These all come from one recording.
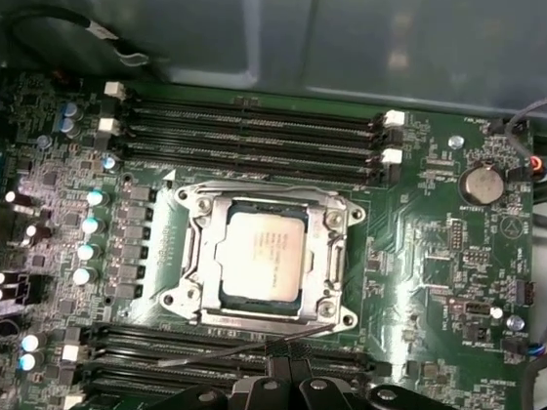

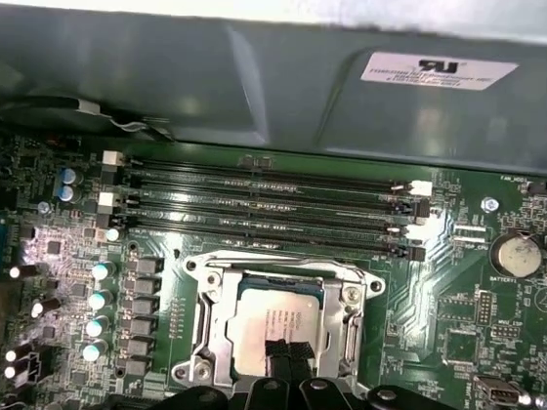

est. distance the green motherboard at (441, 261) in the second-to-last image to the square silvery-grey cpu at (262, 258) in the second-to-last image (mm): 96
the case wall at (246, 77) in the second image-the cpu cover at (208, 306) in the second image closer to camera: case wall
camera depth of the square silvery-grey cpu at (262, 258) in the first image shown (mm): 196
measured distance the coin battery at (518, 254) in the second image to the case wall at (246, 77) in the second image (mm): 160
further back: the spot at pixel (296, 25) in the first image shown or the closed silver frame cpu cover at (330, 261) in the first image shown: closed silver frame cpu cover at (330, 261) in the first image shown
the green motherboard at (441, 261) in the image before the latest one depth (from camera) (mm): 207
